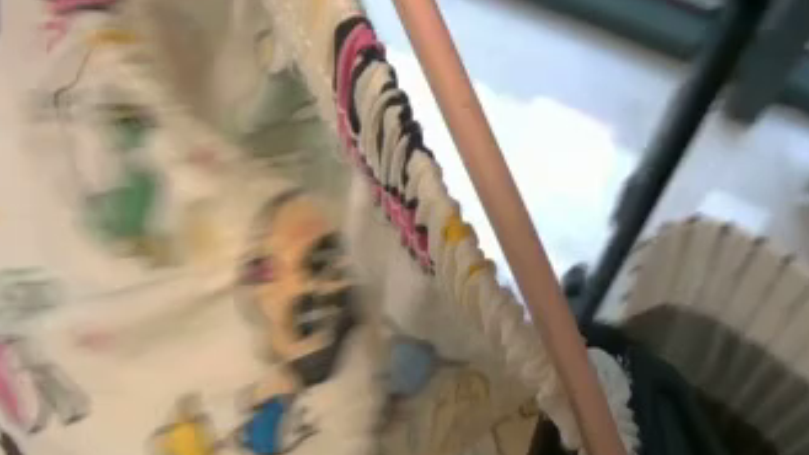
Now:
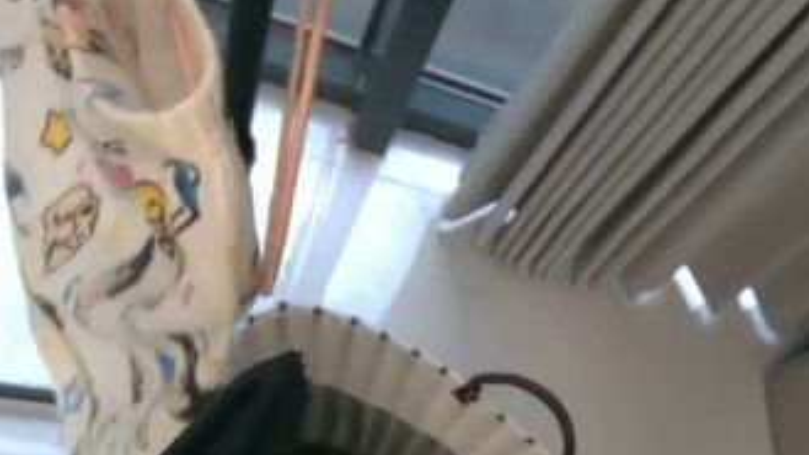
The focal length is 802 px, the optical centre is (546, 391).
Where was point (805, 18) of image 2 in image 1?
out of view
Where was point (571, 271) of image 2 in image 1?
out of view
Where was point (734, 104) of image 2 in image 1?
out of view
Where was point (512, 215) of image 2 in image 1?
out of view
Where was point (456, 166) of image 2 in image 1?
out of view
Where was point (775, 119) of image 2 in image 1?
out of view
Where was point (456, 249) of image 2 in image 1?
out of view
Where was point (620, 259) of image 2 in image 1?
out of view
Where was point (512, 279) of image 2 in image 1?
out of view
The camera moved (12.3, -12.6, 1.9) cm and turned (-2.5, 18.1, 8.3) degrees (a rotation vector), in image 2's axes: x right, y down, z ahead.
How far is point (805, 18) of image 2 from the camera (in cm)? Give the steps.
Match in image 1: out of view, so can't triangulate
Depth ≈ 97.4 cm
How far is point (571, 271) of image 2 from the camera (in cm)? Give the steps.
Match in image 1: out of view, so can't triangulate
Depth ≈ 147.7 cm
